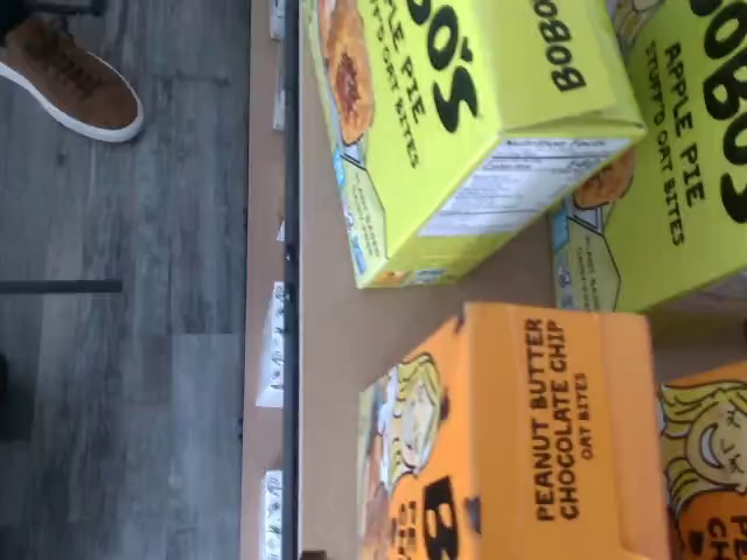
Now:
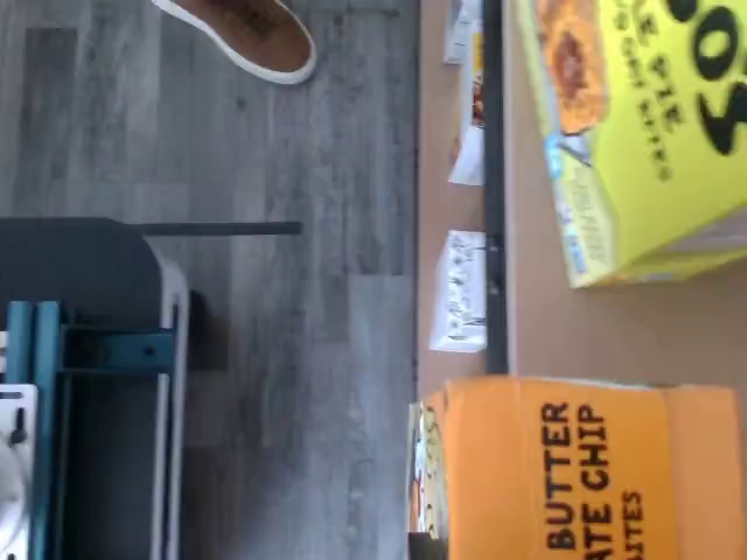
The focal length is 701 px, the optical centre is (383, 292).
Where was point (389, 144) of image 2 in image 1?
[218, 205]
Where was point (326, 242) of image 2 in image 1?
[149, 300]
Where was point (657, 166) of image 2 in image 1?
[410, 155]
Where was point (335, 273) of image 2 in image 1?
[158, 332]
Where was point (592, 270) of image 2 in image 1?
[370, 266]
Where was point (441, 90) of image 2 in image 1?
[270, 155]
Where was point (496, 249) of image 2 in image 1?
[292, 257]
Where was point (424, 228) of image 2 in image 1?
[252, 285]
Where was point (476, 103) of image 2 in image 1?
hidden
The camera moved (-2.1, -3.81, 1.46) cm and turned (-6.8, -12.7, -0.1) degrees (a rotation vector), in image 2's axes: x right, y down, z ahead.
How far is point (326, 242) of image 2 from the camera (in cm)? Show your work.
Match in image 1: (149, 300)
Lens distortion: small
Corrected for the turn = (149, 300) rotated by (6.8, 12.7, 0.1) degrees = (312, 217)
Parallax in y = 217 − 242 = -25 px
Pixels from centre = 217 − 292 = -75 px
Depth = (focal length × move down − pixels from centre × move ahead) ÷ parallax = (701 × (-3.81) − (-75) × 1.46) ÷ (-25) = (-2670.81 − (-109.5)) ÷ (-25) = -2561.31 ÷ (-25) = 102.5 cm
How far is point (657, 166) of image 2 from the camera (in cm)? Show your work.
Match in image 1: (410, 155)
Lens distortion: small
Corrected for the turn = (410, 155) rotated by (6.8, 12.7, 0.1) degrees = (574, 60)
Parallax in y = 60 − 166 = -106 px
Pixels from centre = 60 − 292 = -232 px
Depth = (focal length × move down − pixels from centre × move ahead) ÷ parallax = (701 × (-3.81) − (-232) × 1.46) ÷ (-106) = (-2670.81 − (-338.72)) ÷ (-106) = -2332.09 ÷ (-106) = 22.0 cm
